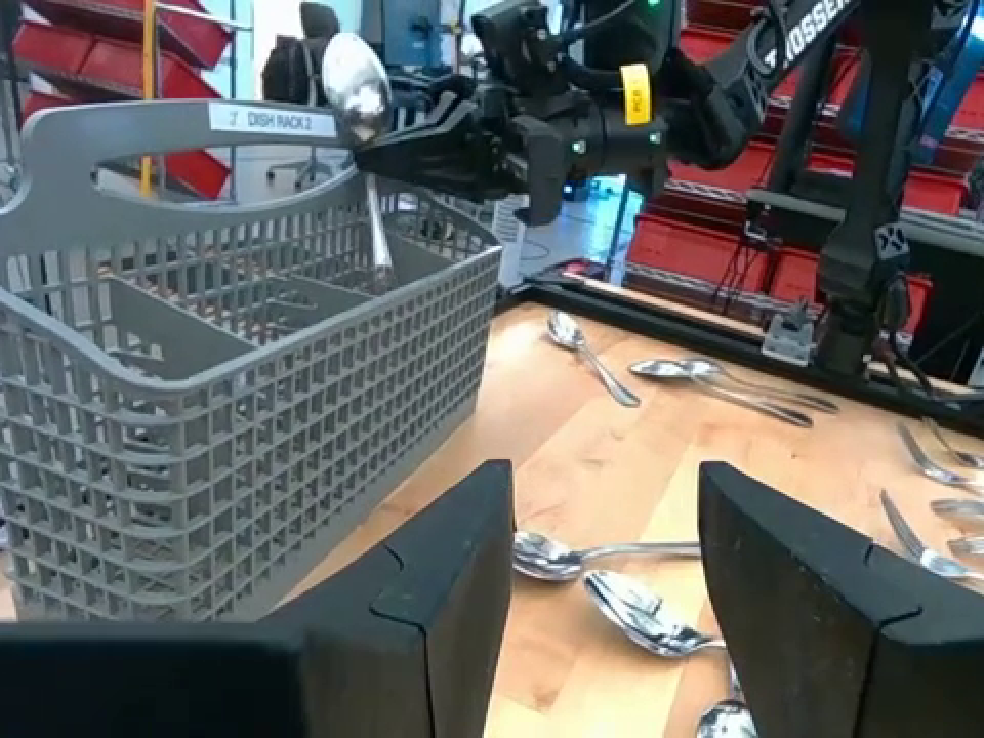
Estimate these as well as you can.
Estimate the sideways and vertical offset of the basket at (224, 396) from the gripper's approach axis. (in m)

Left by 0.12 meters / down by 0.03 meters.

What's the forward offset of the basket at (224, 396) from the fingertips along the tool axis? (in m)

Approximately 0.11 meters.

